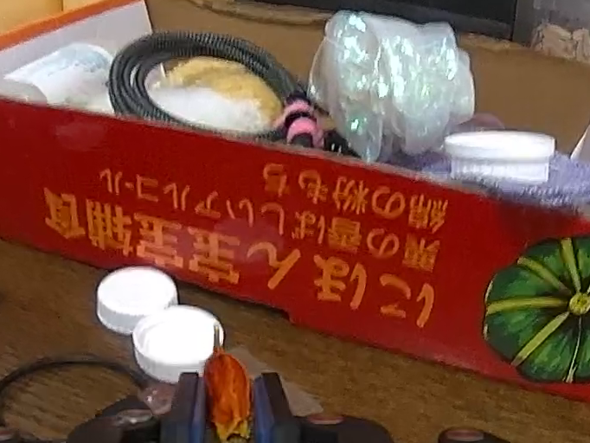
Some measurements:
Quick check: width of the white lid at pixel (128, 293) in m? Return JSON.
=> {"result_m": 0.030}
